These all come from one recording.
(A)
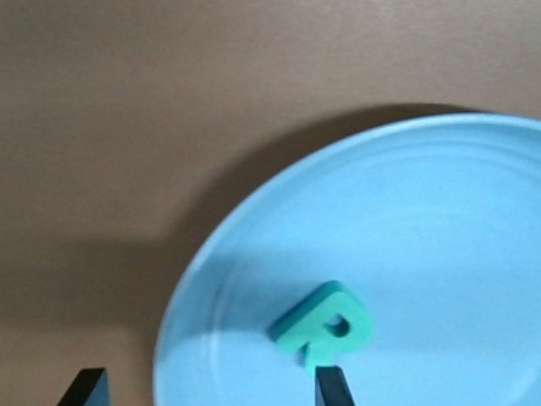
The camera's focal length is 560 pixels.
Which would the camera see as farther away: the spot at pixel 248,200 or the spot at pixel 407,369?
spot at pixel 407,369

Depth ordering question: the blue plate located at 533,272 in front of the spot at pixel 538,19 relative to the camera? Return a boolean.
false

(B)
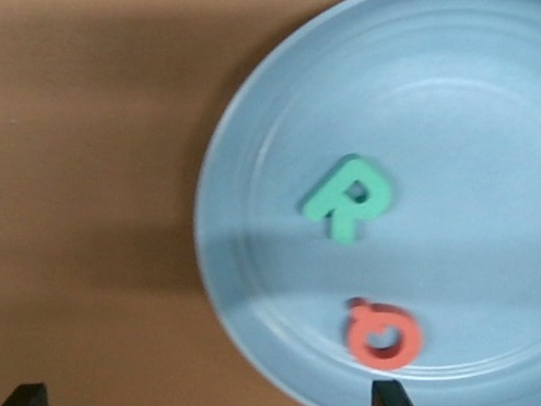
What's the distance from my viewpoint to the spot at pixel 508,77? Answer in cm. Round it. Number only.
21

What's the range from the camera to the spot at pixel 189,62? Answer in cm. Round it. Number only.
22

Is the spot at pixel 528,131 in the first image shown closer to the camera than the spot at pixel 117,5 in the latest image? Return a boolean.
true

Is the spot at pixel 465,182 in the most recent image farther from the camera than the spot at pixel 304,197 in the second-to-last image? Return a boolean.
true

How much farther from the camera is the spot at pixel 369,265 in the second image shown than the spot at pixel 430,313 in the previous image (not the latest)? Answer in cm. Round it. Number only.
3

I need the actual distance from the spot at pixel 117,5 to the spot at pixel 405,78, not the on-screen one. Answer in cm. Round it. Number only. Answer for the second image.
12

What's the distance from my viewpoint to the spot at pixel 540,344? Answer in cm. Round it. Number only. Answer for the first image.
22

